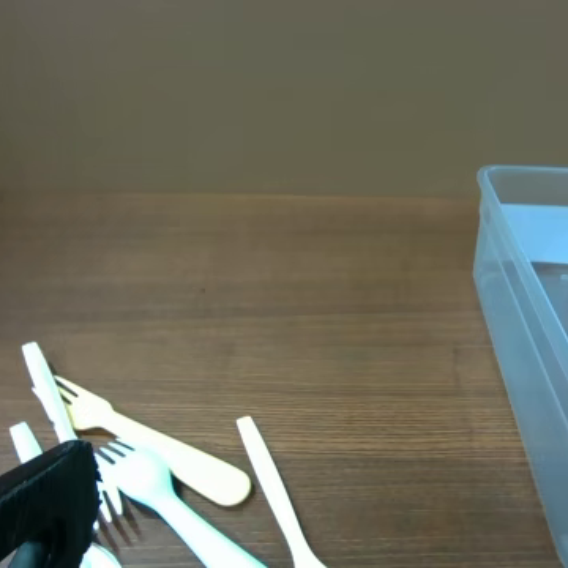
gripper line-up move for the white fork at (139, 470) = 10.8 cm left and 13.4 cm down.
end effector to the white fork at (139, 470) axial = 12.7 cm.
